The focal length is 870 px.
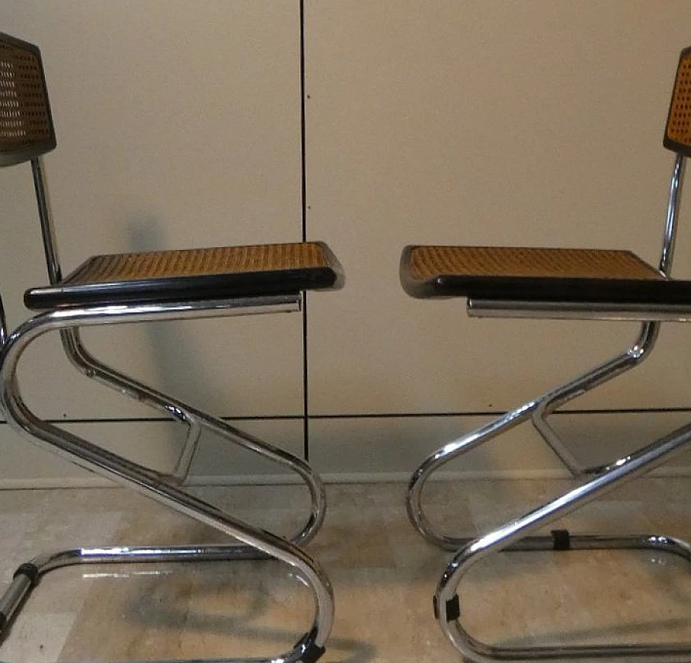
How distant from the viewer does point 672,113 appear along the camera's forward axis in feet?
4.21

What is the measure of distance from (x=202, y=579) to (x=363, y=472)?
0.44 meters

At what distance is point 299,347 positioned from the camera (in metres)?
1.63

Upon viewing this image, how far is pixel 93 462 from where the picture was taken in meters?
1.06

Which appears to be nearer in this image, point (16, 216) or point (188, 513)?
point (188, 513)

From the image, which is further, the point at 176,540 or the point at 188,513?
the point at 176,540

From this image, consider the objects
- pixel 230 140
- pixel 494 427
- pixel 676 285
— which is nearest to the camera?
pixel 676 285

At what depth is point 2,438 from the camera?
5.48ft

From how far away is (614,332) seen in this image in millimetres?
1648

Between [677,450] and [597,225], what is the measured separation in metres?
0.61

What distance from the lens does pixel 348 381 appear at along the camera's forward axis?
165 centimetres

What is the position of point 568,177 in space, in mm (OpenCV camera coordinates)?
(408, -282, 1568)

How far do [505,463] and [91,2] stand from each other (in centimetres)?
113

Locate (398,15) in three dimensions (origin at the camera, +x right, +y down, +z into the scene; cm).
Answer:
(9, -55, 149)

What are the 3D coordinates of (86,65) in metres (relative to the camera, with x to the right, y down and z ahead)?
(-0.45, -0.46, 1.50)

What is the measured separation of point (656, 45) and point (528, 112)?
254 mm

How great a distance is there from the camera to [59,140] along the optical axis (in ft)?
5.01

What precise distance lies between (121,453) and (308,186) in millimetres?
627

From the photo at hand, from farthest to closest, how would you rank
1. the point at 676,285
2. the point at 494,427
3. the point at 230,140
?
the point at 230,140 → the point at 494,427 → the point at 676,285

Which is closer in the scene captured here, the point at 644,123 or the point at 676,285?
the point at 676,285

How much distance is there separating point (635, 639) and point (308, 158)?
36.6 inches

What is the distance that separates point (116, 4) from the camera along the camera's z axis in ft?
4.85

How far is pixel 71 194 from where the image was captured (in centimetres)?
156
